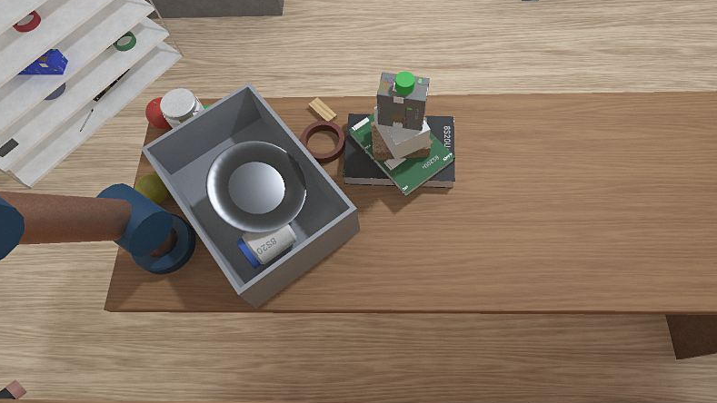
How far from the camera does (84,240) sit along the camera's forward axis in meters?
0.755

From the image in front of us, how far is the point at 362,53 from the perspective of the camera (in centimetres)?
218.0

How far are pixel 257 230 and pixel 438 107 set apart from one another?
1.677 ft

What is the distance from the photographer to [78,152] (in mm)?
2049

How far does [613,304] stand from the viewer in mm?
900

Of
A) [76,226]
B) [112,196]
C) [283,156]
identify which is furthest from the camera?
[283,156]

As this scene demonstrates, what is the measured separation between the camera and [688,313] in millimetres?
900

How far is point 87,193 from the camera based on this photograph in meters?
1.964

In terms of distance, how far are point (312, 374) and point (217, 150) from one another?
0.908m

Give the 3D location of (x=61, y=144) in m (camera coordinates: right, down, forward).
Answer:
(-1.278, -0.245, 2.052)

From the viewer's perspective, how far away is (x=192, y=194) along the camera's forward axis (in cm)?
104.5

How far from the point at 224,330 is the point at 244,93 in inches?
39.56

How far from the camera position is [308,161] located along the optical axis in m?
0.949

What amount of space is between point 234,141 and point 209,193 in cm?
23.3

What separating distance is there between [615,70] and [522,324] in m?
1.231

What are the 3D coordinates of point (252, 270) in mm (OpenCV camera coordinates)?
(-216, 139, 967)

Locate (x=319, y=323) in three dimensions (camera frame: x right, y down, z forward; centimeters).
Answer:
(-14.0, 43.6, 169.6)

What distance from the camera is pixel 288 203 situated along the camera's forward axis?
94.5 cm

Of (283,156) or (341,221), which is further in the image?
(283,156)

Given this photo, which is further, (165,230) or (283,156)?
(283,156)

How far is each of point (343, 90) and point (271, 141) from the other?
1.082 meters

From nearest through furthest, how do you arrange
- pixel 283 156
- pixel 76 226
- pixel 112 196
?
1. pixel 76 226
2. pixel 112 196
3. pixel 283 156
